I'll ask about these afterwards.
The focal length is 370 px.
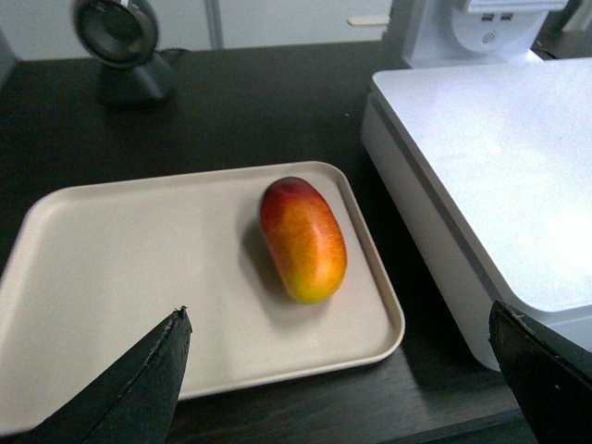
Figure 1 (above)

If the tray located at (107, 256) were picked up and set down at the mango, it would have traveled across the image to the right.
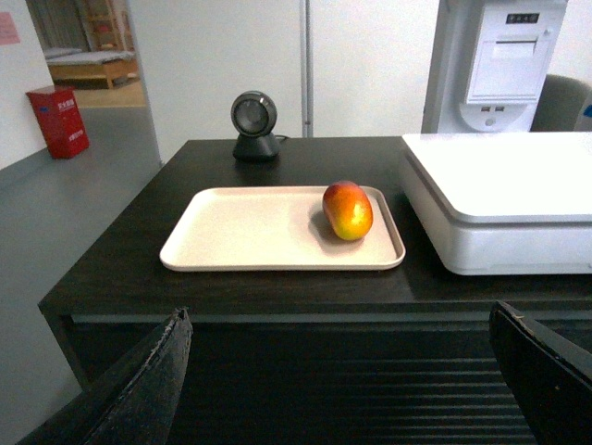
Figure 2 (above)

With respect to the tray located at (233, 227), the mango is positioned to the right in the frame.
